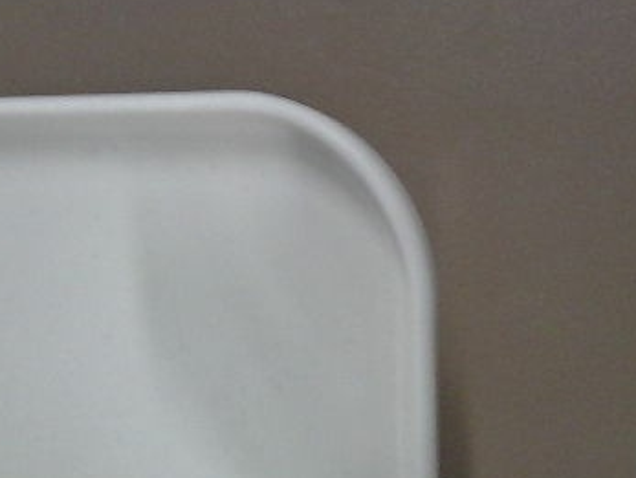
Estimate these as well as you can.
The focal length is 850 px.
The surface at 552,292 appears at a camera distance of 24 centimeters.
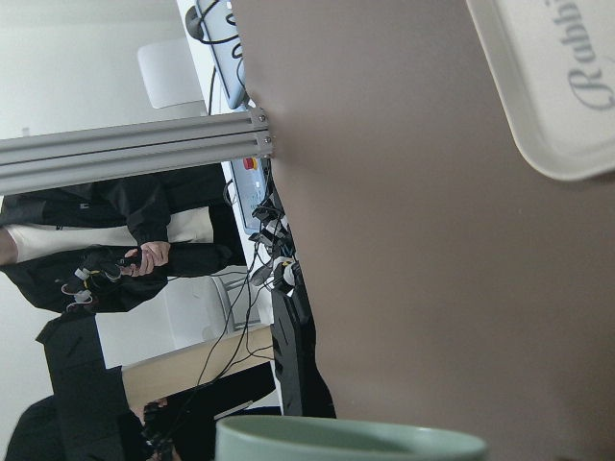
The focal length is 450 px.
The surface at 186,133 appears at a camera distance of 60 centimeters.
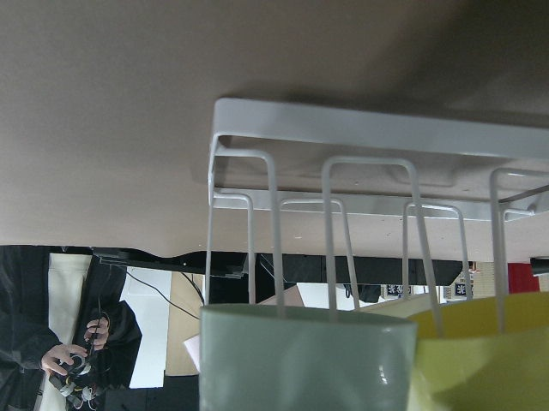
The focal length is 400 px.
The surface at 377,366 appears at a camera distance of 11 centimeters.
